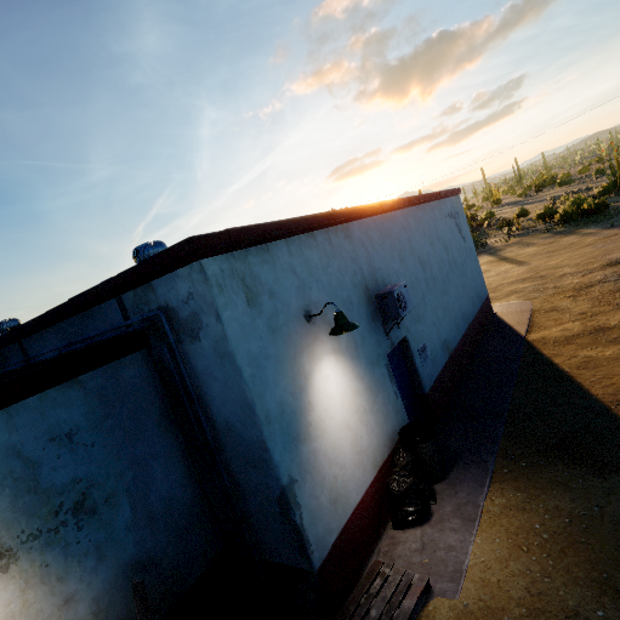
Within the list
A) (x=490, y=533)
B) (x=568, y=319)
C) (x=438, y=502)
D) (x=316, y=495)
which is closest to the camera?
(x=316, y=495)

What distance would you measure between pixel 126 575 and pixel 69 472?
145 cm

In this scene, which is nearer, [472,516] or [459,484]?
[472,516]

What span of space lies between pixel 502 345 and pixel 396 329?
19.0ft

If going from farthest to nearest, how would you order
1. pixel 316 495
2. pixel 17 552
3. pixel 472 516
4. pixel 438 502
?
1. pixel 438 502
2. pixel 472 516
3. pixel 316 495
4. pixel 17 552

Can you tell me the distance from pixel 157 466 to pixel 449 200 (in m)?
12.6

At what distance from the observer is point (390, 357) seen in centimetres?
802

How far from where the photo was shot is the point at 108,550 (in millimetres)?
4375

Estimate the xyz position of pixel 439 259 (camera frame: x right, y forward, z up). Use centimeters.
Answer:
(372, 1152, 148)

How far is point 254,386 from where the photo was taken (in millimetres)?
4569

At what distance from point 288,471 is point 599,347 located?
9.18 meters

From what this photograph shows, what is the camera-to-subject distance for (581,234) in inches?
1044

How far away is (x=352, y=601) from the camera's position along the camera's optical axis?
499 cm

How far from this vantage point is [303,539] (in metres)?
4.73

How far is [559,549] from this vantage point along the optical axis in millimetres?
5080

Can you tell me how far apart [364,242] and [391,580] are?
5524mm

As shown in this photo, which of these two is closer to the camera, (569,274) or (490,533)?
(490,533)

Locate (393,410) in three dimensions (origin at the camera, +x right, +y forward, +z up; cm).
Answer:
(153, 730, -186)

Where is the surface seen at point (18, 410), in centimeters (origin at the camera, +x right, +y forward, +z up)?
(-310, 393, -107)

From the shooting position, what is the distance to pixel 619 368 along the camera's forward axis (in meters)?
8.87

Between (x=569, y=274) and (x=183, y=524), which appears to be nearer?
(x=183, y=524)

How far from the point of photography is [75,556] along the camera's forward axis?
4.10m

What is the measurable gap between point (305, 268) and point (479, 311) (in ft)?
33.2
